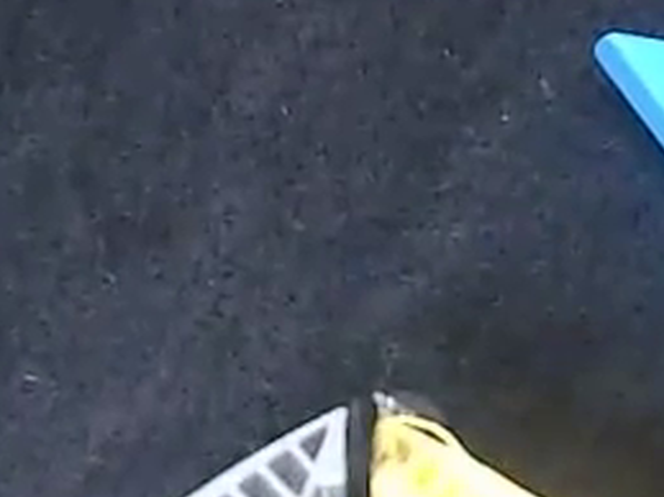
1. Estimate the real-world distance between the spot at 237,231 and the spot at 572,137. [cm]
4.6
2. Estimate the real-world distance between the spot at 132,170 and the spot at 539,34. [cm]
5.7
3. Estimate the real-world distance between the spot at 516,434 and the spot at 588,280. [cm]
2.2
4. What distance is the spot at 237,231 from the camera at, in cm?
15.4
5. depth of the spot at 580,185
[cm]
15.3
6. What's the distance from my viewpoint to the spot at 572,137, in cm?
15.3
